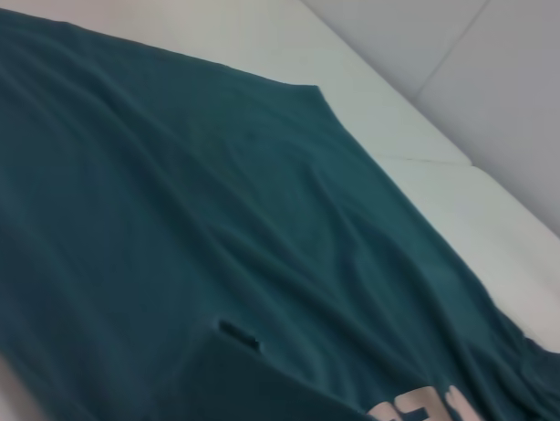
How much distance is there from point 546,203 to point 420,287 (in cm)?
52.1

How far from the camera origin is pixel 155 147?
0.451 metres

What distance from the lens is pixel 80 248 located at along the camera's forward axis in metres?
0.327

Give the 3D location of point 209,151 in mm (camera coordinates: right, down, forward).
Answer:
(-63, -53, 498)

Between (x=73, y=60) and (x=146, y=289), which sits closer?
(x=146, y=289)

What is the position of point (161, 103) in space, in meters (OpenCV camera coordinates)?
(-0.110, -0.100, 0.520)

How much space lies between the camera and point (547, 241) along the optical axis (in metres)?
0.819

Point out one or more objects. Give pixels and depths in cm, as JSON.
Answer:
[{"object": "blue shirt", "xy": [202, 219], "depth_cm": 40.1}, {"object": "white tabletop", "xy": [430, 128], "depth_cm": 98.0}]

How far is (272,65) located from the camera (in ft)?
2.574

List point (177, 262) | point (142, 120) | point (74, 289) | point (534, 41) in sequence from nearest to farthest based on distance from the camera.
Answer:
point (74, 289) → point (177, 262) → point (142, 120) → point (534, 41)

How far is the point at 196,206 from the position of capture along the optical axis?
41.4 centimetres

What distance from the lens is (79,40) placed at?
0.529 m

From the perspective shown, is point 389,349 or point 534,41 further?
point 534,41

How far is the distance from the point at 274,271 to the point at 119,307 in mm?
126

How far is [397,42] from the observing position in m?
1.078

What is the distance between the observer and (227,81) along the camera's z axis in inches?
25.32

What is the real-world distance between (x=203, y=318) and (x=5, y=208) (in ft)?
0.424

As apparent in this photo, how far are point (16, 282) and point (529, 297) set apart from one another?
539 millimetres
